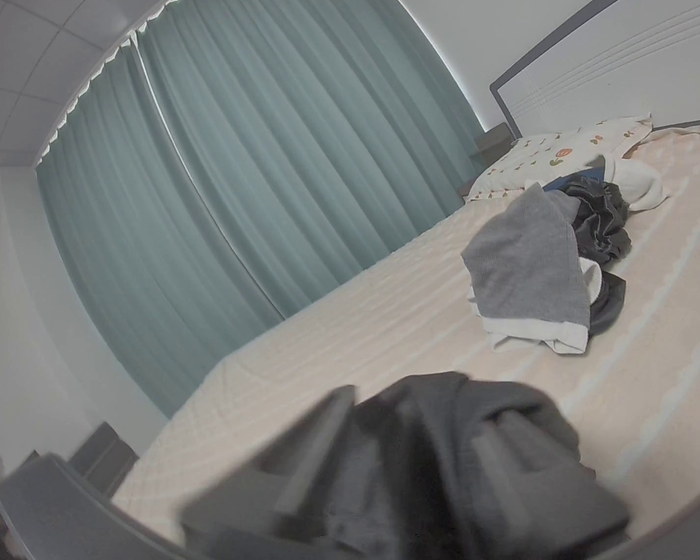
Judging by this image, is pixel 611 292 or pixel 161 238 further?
pixel 161 238

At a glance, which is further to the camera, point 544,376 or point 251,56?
point 251,56

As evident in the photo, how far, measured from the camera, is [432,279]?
62.0 cm

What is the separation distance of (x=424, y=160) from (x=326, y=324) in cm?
114.0

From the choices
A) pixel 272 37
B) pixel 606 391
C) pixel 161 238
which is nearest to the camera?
pixel 606 391

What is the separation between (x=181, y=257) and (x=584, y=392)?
77.49 inches

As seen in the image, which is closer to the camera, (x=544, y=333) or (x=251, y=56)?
(x=544, y=333)

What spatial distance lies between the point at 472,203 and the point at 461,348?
884 mm

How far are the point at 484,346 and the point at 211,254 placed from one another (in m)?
1.66

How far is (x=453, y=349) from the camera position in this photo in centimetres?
35.6

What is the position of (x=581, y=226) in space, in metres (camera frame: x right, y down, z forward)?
(0.324, -0.070, 0.262)

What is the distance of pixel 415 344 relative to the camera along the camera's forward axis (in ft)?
1.42

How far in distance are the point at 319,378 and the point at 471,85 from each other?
5.246 feet

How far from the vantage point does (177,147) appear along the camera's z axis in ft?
4.55

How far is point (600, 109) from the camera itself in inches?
18.61

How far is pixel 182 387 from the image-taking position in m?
1.89

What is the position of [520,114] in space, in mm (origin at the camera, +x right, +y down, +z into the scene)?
(773, -771, 865)

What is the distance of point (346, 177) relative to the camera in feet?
4.63

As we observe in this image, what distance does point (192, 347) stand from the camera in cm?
176.6

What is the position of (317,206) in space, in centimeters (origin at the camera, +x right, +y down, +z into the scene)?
(-19.8, -42.2, 145.8)

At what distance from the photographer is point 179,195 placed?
1.47m

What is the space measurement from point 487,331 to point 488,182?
81.3 centimetres

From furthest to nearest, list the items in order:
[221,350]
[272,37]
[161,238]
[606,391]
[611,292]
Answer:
[221,350], [161,238], [272,37], [611,292], [606,391]
